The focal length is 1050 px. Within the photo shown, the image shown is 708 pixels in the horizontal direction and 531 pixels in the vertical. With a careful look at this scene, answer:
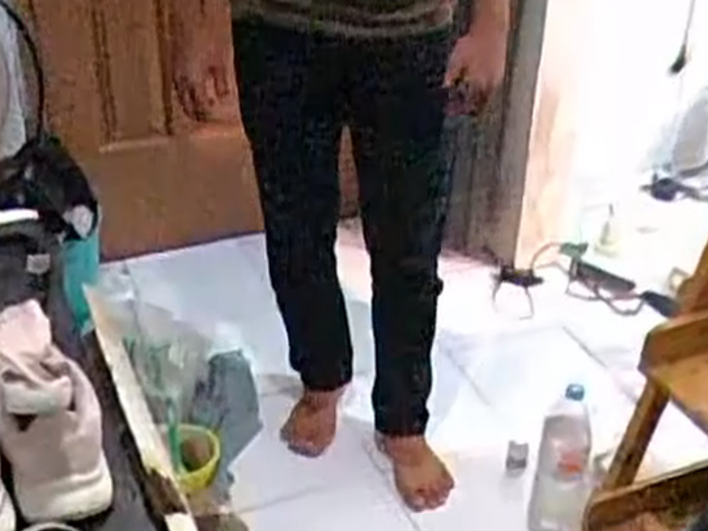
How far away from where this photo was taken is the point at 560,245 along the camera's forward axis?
8.286ft

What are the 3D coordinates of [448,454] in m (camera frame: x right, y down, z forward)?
(0.177, 0.356, 1.962)

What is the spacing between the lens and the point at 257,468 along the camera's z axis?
6.111 ft

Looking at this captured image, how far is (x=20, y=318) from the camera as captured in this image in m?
1.018

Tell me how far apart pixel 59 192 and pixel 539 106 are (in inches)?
39.69

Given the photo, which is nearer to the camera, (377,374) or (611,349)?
(377,374)

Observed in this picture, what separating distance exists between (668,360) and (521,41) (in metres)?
0.816

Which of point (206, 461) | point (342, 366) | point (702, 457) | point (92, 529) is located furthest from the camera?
point (342, 366)

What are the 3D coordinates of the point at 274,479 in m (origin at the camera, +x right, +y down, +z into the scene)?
(-0.141, 0.379, 1.843)

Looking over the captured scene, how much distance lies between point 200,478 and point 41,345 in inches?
34.32

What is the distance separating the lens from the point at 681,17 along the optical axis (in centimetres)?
256.6

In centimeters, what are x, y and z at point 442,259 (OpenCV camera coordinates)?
(18.7, -1.2, 219.4)

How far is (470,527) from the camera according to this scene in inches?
71.64

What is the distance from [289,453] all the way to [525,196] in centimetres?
83.7

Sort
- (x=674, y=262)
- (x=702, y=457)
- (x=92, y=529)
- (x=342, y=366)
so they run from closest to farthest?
(x=92, y=529) → (x=702, y=457) → (x=342, y=366) → (x=674, y=262)

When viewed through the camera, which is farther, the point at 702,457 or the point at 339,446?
the point at 339,446

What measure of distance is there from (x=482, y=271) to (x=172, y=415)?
0.793 meters

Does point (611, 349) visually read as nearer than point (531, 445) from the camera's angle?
No

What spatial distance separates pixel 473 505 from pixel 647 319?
69.4 cm

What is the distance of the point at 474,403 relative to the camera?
6.760 feet

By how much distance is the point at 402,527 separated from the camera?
5.844 feet

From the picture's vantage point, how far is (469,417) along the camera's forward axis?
204.0cm

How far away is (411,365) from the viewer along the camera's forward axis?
6.739ft
